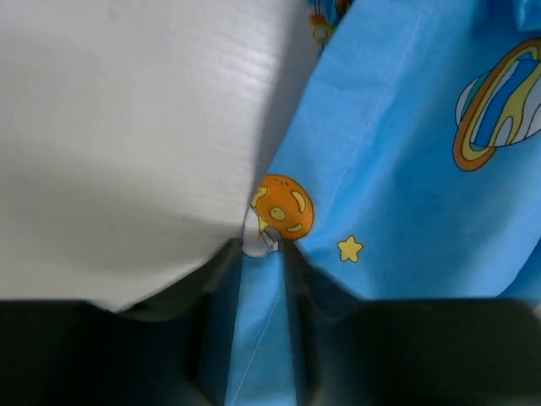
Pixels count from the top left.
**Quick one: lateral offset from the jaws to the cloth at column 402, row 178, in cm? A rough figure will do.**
6 cm to the right

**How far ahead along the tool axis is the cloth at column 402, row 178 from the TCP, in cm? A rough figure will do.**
2 cm

